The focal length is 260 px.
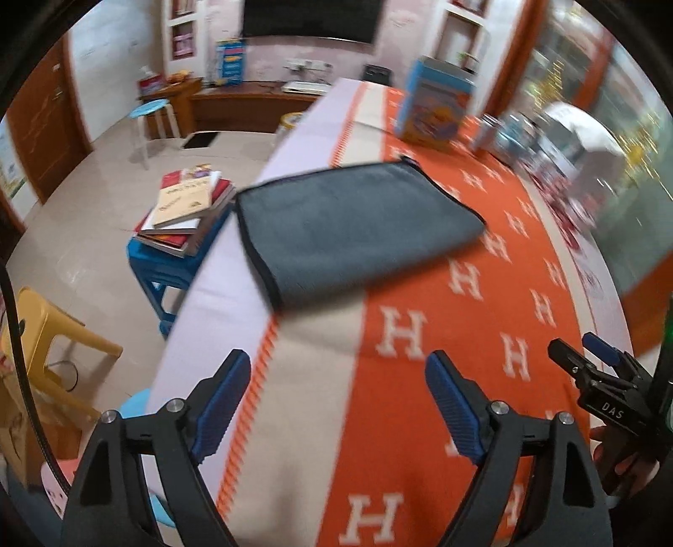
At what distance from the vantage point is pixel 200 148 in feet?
5.345

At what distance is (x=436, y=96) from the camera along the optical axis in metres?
0.363

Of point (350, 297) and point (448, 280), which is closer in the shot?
point (350, 297)

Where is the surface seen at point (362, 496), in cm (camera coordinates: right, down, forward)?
(2.2, 16.6, 15.3)

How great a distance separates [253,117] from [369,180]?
1.940m

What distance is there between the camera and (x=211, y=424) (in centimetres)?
6.8

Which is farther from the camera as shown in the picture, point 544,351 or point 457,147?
point 457,147

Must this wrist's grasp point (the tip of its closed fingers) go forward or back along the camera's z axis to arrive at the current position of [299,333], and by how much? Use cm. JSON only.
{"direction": "forward", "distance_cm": 9.0}

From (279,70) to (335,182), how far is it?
2185mm

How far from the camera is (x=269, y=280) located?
0.211 m

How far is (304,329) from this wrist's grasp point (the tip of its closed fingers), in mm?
97

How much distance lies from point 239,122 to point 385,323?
2.208 meters

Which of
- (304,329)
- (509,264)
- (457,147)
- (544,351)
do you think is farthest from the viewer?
(457,147)

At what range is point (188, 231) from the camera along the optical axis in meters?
0.513

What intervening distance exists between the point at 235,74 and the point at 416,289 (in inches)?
96.12

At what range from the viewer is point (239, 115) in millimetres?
1678

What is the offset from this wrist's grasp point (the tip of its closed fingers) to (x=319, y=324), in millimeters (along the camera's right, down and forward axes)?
(-13, 0, 98)

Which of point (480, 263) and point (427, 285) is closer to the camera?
point (427, 285)

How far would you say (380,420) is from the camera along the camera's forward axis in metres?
0.190

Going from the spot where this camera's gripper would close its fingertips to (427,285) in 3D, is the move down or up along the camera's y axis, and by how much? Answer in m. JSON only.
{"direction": "up", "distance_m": 0.034}

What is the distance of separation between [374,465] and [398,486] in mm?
30

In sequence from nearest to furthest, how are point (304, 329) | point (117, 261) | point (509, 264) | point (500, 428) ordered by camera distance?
point (500, 428) < point (304, 329) < point (509, 264) < point (117, 261)

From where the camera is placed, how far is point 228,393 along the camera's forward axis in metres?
0.084

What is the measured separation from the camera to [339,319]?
0.234 m

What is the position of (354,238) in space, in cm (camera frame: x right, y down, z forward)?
(2.1, -4.9, 27.1)

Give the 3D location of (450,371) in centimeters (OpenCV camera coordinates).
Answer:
(4.6, 3.4, 9.2)

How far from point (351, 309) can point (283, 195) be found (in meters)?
0.167
